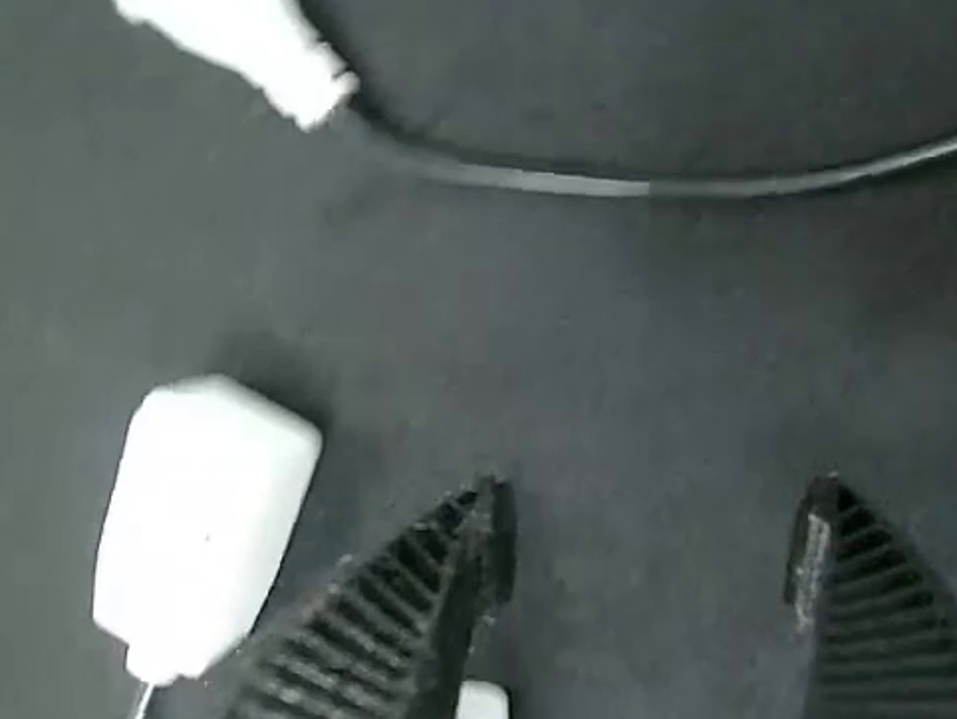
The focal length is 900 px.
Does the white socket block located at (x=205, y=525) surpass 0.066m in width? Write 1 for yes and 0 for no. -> 0
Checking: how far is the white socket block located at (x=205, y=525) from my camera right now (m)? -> ~0.166m
